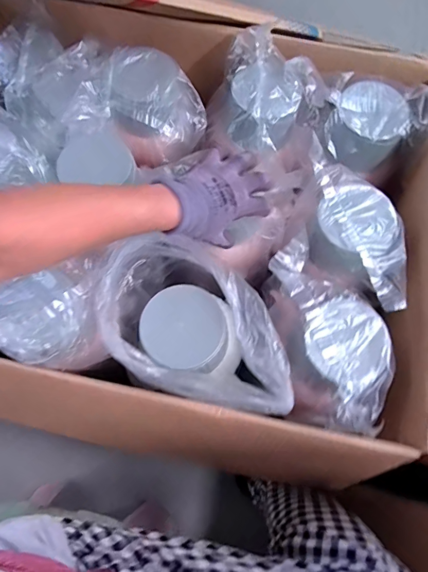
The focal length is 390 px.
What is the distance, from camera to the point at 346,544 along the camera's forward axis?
0.40 meters

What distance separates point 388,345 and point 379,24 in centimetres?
123.4

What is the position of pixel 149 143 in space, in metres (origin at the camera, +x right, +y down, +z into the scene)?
(-0.103, -0.228, 0.626)

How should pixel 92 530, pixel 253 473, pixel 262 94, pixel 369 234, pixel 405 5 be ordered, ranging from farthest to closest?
1. pixel 405 5
2. pixel 253 473
3. pixel 262 94
4. pixel 369 234
5. pixel 92 530

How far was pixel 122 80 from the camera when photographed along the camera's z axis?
0.56 m

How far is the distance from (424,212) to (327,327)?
0.23 metres

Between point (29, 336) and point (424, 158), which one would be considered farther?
point (424, 158)

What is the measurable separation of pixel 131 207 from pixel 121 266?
0.14 metres

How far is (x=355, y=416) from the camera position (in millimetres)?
429

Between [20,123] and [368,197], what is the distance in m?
0.50

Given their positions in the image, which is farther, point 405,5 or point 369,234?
point 405,5

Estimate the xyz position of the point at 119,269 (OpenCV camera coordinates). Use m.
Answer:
(-0.120, -0.021, 0.497)

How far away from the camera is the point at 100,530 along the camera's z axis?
1.365 ft

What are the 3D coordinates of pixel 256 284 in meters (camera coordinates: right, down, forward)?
(0.067, -0.003, 0.613)

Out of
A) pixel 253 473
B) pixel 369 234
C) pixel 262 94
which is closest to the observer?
pixel 369 234

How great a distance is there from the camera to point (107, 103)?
558 mm

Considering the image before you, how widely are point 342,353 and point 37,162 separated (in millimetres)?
459

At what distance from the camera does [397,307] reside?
0.43 m

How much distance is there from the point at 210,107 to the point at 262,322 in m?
0.35

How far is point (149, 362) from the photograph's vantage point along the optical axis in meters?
0.44

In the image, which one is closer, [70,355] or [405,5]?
[70,355]

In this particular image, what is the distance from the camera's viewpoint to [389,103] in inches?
21.12

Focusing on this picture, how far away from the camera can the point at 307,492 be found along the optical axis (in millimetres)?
554
